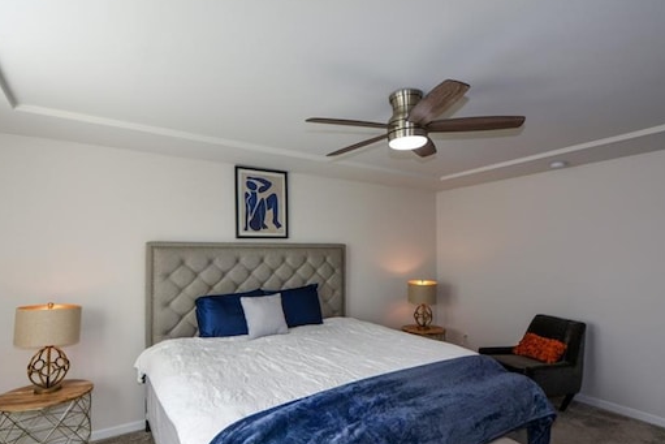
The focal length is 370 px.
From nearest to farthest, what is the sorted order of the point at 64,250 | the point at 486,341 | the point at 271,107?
1. the point at 271,107
2. the point at 64,250
3. the point at 486,341

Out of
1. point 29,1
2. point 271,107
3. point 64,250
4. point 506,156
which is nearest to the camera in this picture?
point 29,1

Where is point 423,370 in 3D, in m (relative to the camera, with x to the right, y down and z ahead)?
(0.56, 0.92, 2.20)

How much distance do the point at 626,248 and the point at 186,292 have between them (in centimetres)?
405

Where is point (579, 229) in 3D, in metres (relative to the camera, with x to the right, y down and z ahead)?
(2.53, 0.09, 3.69)

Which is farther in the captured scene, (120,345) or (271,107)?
(120,345)

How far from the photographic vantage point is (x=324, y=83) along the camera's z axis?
210 cm

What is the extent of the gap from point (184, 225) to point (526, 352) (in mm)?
3526

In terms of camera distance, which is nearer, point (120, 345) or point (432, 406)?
point (432, 406)

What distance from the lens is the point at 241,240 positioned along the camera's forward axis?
3689 millimetres

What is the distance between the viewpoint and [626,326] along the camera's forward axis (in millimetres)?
3302

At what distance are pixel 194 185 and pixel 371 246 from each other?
222 cm

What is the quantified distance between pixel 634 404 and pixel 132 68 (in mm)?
4658

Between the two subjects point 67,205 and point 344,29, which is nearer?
point 344,29

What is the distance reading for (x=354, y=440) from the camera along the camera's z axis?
1.51 m

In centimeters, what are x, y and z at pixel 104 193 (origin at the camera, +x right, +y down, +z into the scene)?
(-188, -23, 306)

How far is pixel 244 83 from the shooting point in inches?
83.3

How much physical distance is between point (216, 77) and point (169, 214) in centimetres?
169

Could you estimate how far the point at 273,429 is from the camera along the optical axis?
1.51 m

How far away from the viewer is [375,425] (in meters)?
1.60

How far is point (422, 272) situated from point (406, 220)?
0.77 meters

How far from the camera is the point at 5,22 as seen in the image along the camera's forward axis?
1.56 meters

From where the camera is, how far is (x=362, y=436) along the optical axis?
60.2 inches
